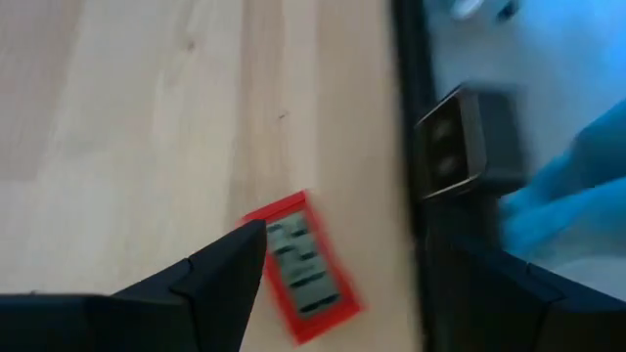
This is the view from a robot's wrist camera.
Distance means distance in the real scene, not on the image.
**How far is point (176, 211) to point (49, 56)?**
11.6 centimeters

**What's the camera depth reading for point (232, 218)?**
16.0 centimeters

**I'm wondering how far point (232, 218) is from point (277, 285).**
4.1 centimeters

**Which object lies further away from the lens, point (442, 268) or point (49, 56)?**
point (49, 56)

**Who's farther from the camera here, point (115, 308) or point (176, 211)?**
point (176, 211)

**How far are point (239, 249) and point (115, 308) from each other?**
4.2 centimeters

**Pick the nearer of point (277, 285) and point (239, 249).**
point (239, 249)

